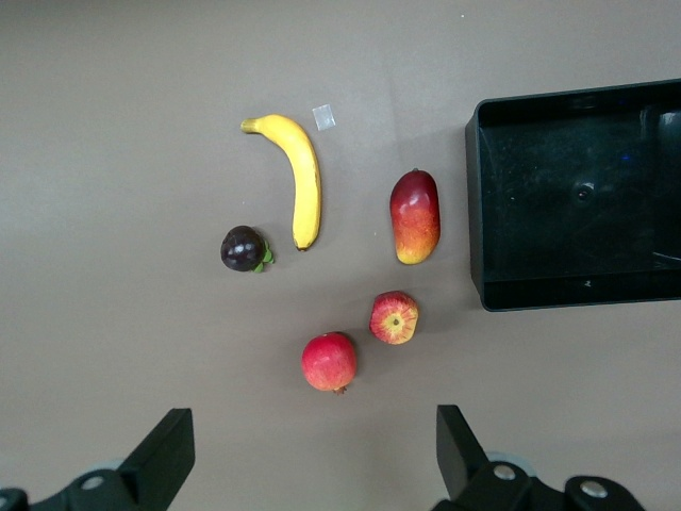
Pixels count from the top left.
(1) the spot at (468, 145) or the spot at (228, 319) nearer to camera
(a) the spot at (228, 319)
(b) the spot at (468, 145)
Solution: b
(2) How far does the spot at (335, 75) lie from the point of view of this shot?
(a) 540 mm
(b) 113 mm
(c) 1181 mm
(d) 247 mm
Solution: a
(3) From the spot at (468, 145), how far is the spot at (228, 319)?
(a) 202 mm
(b) 417 mm
Solution: b
